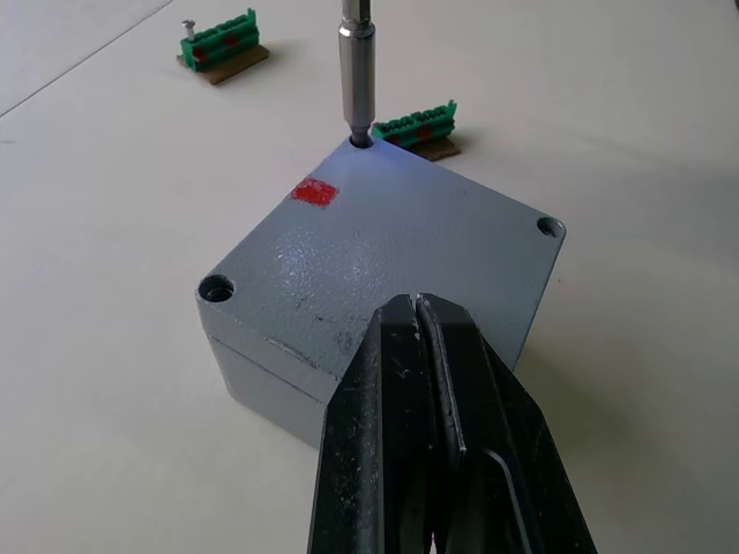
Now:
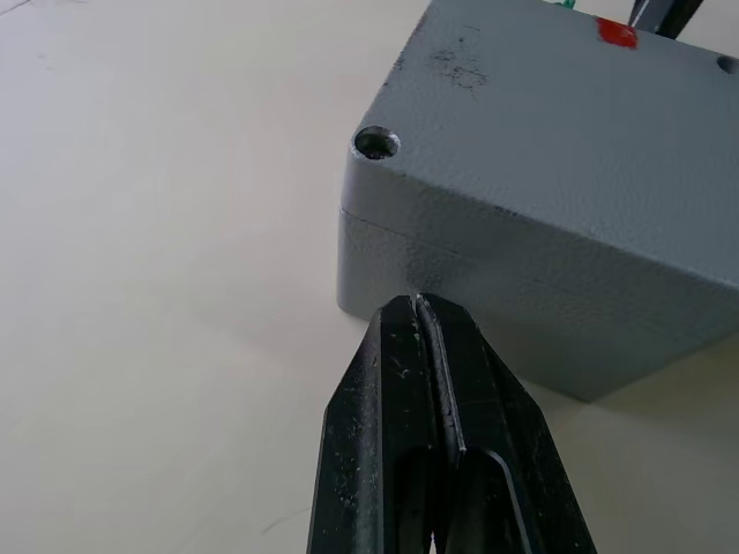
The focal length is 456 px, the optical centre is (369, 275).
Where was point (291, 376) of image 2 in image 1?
[223, 503]
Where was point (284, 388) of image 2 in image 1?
[218, 515]
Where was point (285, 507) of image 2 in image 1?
out of view
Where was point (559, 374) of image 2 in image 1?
hidden
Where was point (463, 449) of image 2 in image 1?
on the gripper
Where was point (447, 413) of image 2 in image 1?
on the gripper
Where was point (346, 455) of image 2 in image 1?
on the gripper
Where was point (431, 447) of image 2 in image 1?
on the gripper
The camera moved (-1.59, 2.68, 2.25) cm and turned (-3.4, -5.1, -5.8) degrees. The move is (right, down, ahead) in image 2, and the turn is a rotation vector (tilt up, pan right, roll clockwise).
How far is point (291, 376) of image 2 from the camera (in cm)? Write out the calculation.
Same point in image 1: (223, 503)
Lens distortion: small
With the camera's turn undone = (223, 503) rotated by (3.4, 5.1, 5.8) degrees = (250, 452)
Parallax in y = 452 - 376 = 76 px
Pixels from centre = 452 - 275 = 177 px
Depth = (focal length · move down - pixels from centre · move ahead) / parallax = (456 · 2.68 - 177 · 2.25) / 76 = (1222.08 - 398.25) / 76 = 823.83 / 76 = 10.8 cm
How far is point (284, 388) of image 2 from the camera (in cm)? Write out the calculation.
Same point in image 1: (218, 515)
Lens distortion: small
With the camera's turn undone = (218, 515) rotated by (3.4, 5.1, 5.8) degrees = (245, 462)
Parallax in y = 462 - 388 = 74 px
Pixels from centre = 462 - 275 = 187 px
Depth = (focal length · move down - pixels from centre · move ahead) / parallax = (456 · 2.68 - 187 · 2.25) / 74 = (1222.08 - 420.75) / 74 = 801.33 / 74 = 10.8 cm
